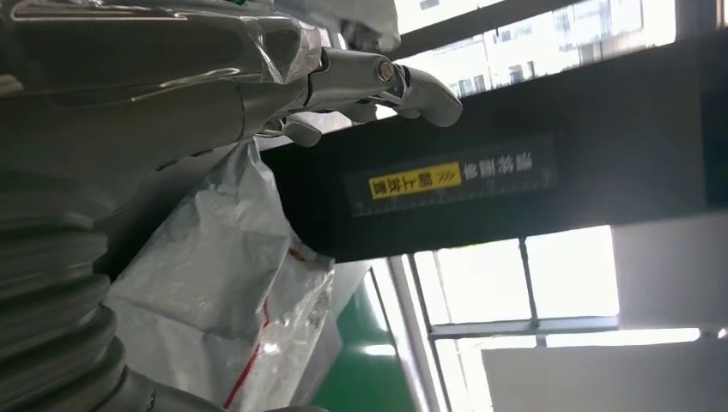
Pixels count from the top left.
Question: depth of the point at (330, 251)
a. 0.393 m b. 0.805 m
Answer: a

